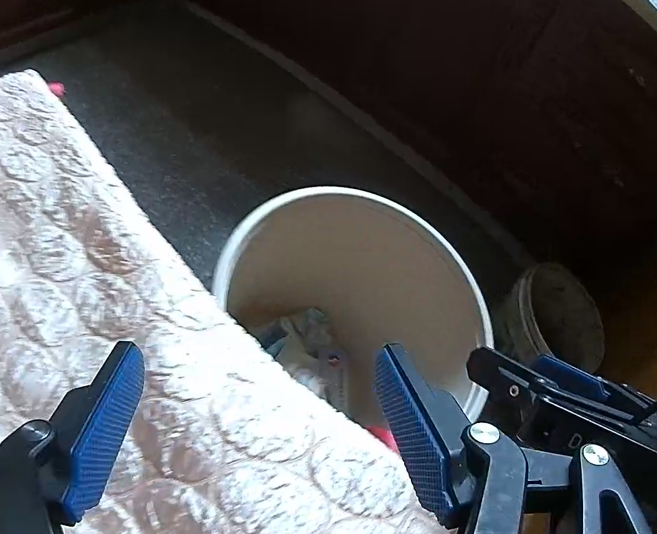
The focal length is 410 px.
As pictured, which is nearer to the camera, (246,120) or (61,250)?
(61,250)

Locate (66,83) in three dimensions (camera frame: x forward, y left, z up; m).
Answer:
(0.962, 0.756, 0.549)

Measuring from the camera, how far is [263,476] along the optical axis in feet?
0.481

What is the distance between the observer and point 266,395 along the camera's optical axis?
172mm

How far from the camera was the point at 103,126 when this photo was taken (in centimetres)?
93.2

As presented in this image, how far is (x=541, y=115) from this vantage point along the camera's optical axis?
87.1 cm

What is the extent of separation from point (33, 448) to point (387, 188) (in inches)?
44.44

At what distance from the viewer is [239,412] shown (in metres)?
0.163

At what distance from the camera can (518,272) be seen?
1.144 metres

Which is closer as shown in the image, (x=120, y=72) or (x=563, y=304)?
(x=563, y=304)

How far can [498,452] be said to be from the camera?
0.071 meters

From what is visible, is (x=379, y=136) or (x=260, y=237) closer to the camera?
(x=260, y=237)

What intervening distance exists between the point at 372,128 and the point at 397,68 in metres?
0.218

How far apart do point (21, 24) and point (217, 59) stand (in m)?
0.676

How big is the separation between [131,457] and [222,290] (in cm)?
16.7

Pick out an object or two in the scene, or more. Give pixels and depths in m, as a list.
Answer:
- dirty grey bucket (559, 315): 0.939 m
- white trash bin (352, 195): 0.403 m

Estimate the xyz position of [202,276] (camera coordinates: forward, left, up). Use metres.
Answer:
(0.821, 0.257, -0.019)

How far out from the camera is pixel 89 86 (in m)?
0.985
